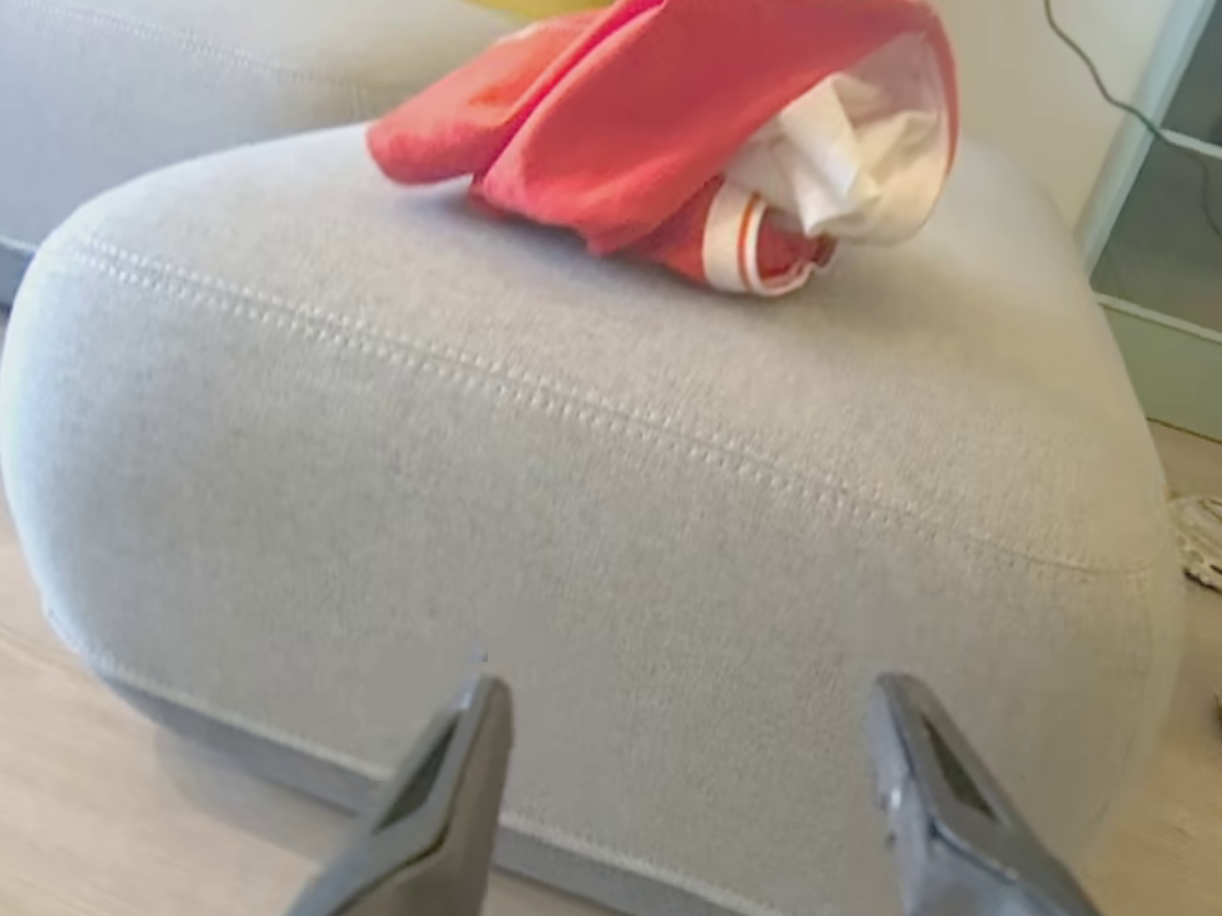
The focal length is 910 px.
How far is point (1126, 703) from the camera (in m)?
0.38
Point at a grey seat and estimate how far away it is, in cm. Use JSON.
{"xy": [579, 505], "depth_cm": 36.7}
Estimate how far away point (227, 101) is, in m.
0.71
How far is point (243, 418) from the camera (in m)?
0.38
